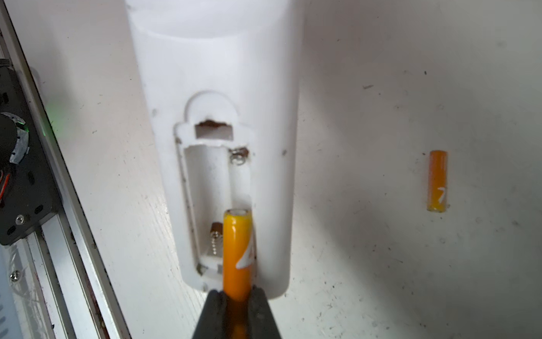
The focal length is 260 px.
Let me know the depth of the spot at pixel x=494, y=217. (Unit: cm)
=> 21.2cm
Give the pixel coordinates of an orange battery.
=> x=238, y=246
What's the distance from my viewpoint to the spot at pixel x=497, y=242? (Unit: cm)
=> 20.9cm
